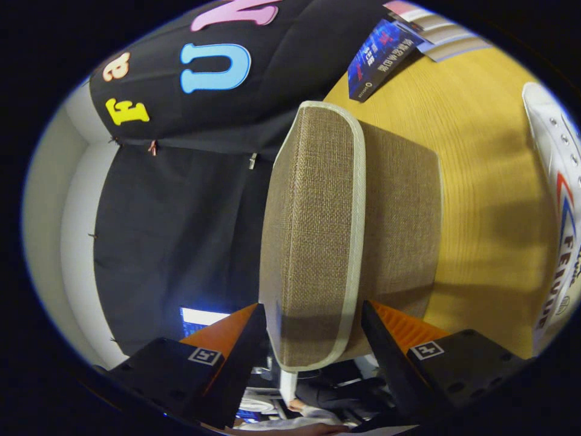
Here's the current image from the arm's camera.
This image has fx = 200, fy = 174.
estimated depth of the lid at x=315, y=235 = 133 mm
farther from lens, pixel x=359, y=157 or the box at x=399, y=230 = the box at x=399, y=230
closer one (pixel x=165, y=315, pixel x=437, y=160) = pixel x=437, y=160
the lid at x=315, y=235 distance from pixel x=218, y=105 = 1004 mm
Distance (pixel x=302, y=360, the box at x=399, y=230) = 164 mm
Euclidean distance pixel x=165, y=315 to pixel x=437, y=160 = 1413 mm
